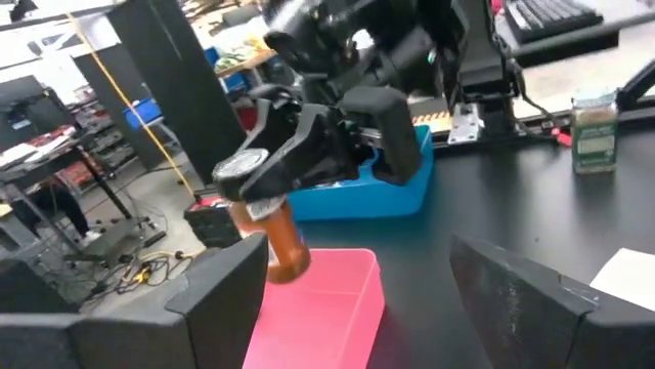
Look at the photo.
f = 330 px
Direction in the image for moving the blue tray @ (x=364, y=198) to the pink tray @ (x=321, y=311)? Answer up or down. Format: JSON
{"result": "down"}
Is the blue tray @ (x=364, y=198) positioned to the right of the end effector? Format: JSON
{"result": true}
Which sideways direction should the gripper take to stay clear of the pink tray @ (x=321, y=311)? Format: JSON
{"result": "right"}
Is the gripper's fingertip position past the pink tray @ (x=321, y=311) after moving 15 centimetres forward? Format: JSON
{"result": false}
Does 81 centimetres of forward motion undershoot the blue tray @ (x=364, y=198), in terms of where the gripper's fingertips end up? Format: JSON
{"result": false}
